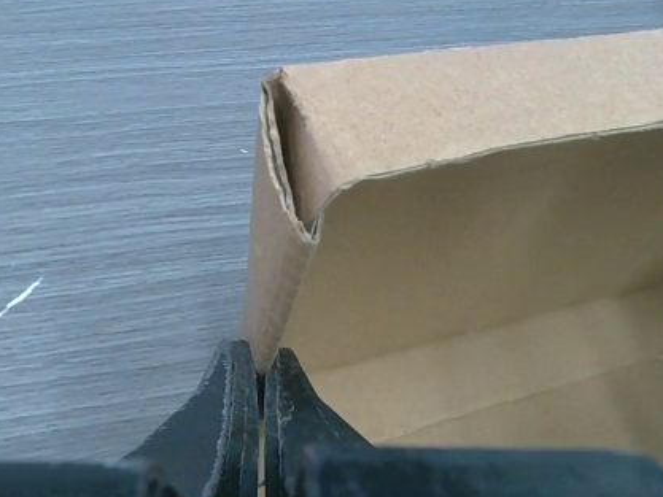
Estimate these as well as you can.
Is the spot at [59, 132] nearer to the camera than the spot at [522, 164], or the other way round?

the spot at [522, 164]

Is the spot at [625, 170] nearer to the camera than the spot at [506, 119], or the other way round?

the spot at [506, 119]

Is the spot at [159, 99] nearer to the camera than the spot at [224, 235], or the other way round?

the spot at [224, 235]

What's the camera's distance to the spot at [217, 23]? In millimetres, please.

317mm

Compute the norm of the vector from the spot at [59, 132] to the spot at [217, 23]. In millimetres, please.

104mm

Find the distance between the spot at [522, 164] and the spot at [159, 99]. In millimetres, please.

192mm

